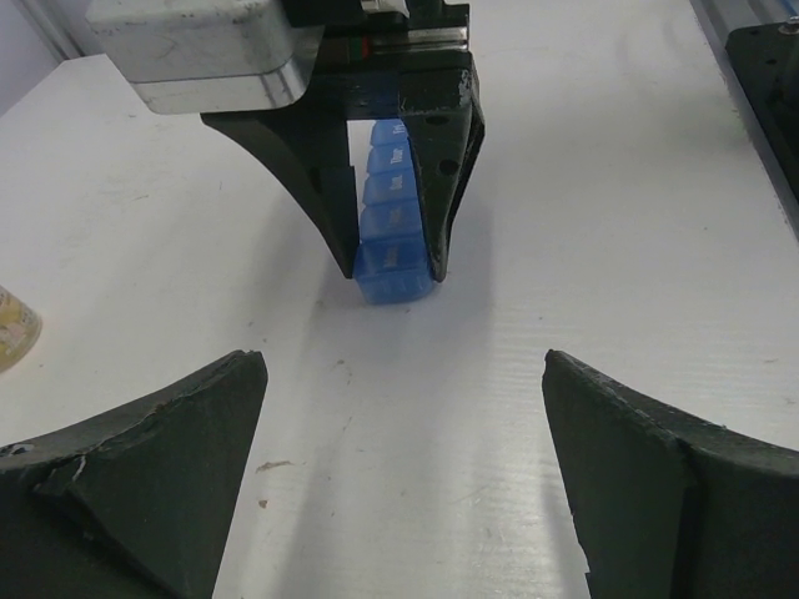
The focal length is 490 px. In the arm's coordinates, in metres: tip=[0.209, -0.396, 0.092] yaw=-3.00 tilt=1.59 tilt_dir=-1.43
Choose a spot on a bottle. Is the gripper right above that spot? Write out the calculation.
Bottle: pixel (20, 325)
Going straight down, the gripper lands at: (438, 457)
Gap right in the picture ≈ -0.246 m
Gap up in the picture ≈ 0.092 m
Picture right, in the arm's axes = (cos(yaw), sin(yaw)) = (cos(-3.00), sin(-3.00)) = (-0.990, -0.141)
Picture up, in the arm's axes = (-sin(yaw), cos(yaw)) = (0.141, -0.990)
Move = gap right * picture right + gap up * picture up = -0.246 * (-0.990, -0.141) + 0.092 * (0.141, -0.990) = (0.257, -0.056) m
Goal = tip + move = (0.209, -0.396) + (0.257, -0.056) = (0.466, -0.452) m
Distance to move = sqrt(0.257^2 + (-0.056)^2) = 0.263 m
Lined up (within 0.02 m)? 0.263 >= 0.02, so no
